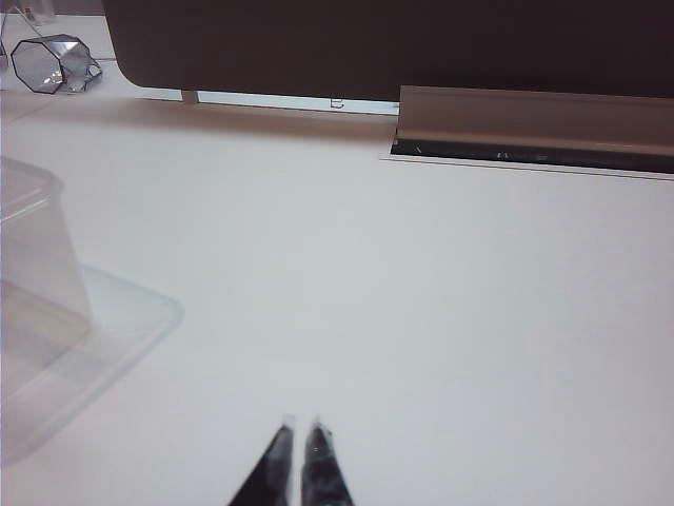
Work out how far the spot at (472, 296) is from the spot at (392, 109). (Unit: cm)
39.4 centimeters
What's the as-the-crow-flies distance from the spot at (257, 256) to the spot at (42, 47)? (Unit: cm)
57.7 centimeters
In this image, is the spot at (42, 47) over 100 centimeters away from the camera? Reply YES or NO.
NO
Tell me the distance from the viewpoint to the spot at (471, 130). (Unit: cm)
60.3 centimeters
Please report the distance between the lens and the spot at (392, 109). (Unit: cm)
66.4 centimeters
How far does the spot at (104, 196) lie from the point of view of this shot? (Unit: cm)
46.9 centimeters
